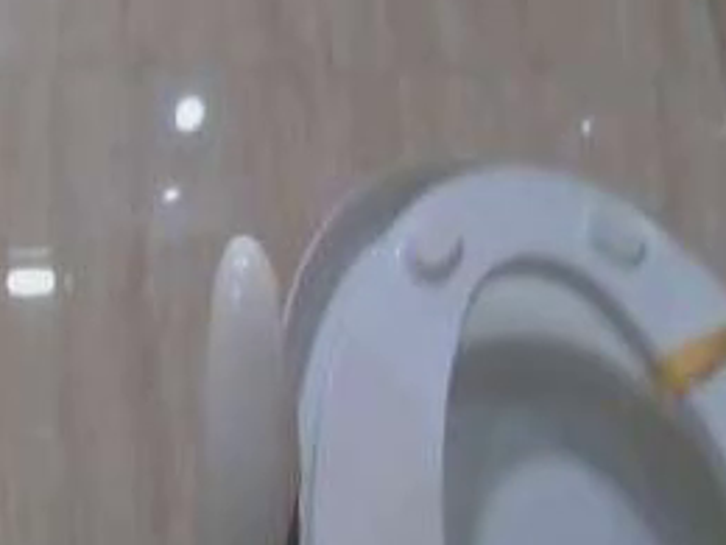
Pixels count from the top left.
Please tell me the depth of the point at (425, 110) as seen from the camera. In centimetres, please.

Approximately 99.3 centimeters.

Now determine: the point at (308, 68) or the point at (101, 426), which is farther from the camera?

Probably the point at (308, 68).

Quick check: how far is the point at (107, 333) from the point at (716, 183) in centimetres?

It's about 68.9 centimeters.

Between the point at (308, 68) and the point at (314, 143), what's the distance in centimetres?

Just about 7.1 centimeters.

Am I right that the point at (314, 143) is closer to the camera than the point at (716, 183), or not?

yes

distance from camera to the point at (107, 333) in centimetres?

Somewhere near 79.2 centimeters.

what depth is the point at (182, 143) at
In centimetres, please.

About 88.5 centimeters.

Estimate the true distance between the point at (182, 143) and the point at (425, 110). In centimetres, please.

About 26.6 centimeters apart.

